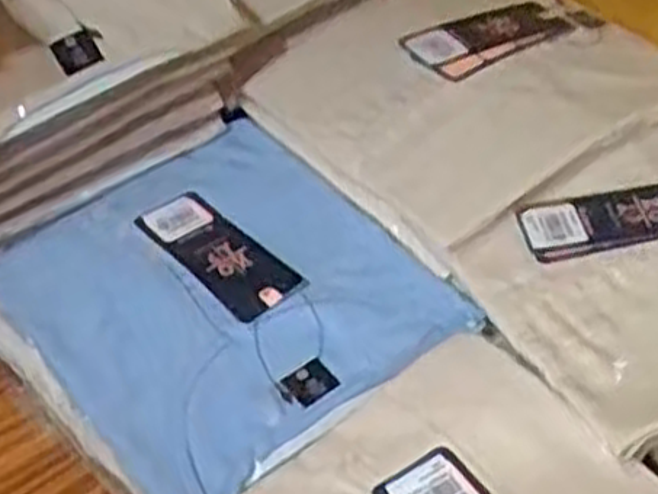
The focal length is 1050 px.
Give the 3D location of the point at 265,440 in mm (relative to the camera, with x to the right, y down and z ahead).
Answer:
(-33, 101, 541)

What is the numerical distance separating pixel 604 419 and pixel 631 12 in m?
0.365

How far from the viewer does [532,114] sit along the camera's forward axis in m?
0.651

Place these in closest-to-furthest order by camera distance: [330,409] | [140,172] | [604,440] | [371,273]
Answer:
[604,440]
[330,409]
[371,273]
[140,172]

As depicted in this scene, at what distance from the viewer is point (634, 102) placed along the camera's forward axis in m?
0.658

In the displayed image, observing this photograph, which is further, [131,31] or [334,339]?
[131,31]

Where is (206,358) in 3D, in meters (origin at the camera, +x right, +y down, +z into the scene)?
(-0.067, 0.061, 0.575)

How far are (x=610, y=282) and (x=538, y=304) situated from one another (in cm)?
4.4

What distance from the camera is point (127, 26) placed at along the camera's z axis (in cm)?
64.6

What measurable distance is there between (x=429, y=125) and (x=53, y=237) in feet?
0.805

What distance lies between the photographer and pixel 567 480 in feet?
1.566

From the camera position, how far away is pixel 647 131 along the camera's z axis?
2.124ft

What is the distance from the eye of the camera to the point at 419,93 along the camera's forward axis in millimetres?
671

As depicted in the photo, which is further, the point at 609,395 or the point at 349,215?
the point at 349,215

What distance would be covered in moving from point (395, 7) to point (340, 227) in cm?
19.3

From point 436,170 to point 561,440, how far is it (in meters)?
0.195

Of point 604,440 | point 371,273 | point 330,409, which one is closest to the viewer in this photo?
point 604,440

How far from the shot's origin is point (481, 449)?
0.489 m

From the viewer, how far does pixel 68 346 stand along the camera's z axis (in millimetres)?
588

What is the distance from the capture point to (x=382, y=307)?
0.593 metres

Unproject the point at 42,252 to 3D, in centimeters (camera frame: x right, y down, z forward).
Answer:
(-17.7, 0.3, 65.1)

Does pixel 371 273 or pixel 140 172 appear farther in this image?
pixel 140 172

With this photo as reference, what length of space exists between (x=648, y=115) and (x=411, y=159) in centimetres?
15.3
